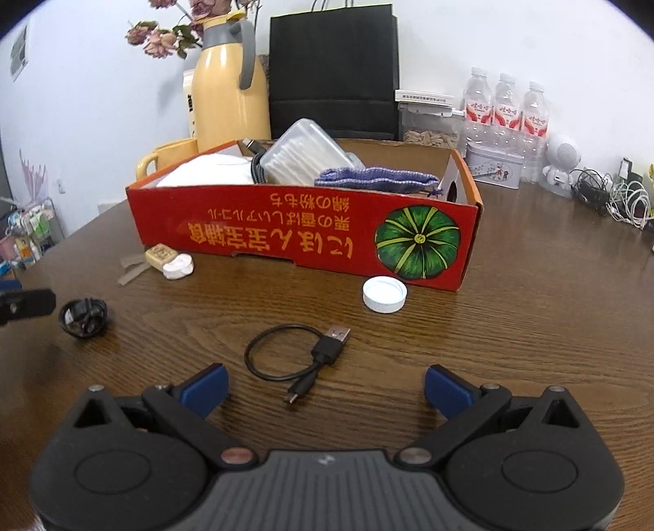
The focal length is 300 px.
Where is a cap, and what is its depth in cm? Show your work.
Location: (384, 293)
Endpoints: (363, 294), (406, 294)
Size in the image = 406 − 363 = 43 px
Physical size ≈ 3.0 cm
Distance from the camera = focal length × physical size ÷ size in the image = 300 × 3.0 ÷ 43 = 20.9 cm
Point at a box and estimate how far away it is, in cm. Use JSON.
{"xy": [493, 166], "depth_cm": 44.9}
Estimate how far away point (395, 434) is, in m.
0.13
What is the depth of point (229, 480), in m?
0.05
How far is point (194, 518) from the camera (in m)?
0.04
